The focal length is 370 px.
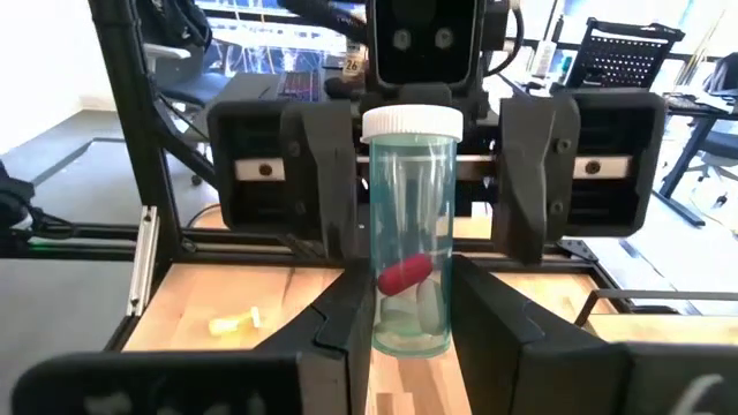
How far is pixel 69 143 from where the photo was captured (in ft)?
8.779

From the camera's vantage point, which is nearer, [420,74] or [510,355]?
[510,355]

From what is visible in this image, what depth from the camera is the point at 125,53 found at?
0.429m

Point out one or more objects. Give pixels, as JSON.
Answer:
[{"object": "clear green medicine bottle", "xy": [412, 235]}]

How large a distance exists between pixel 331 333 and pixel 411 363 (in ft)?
1.523

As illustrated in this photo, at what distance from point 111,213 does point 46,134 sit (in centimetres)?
137.8

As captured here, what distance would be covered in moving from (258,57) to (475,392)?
3.491 metres

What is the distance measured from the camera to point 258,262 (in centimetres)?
61.2

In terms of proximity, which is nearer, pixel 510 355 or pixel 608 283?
pixel 510 355

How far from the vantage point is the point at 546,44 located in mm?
2435

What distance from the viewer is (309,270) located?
2.024ft

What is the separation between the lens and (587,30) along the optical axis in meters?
1.857

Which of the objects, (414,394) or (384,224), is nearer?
(384,224)

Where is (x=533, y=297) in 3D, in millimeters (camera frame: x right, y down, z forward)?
(257, 148, 612)

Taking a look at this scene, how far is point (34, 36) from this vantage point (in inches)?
106.62

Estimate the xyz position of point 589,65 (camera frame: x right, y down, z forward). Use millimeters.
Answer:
(1124, -757, 1952)

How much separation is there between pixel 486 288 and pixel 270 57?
347.2 centimetres

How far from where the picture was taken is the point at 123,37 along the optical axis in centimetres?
42.0
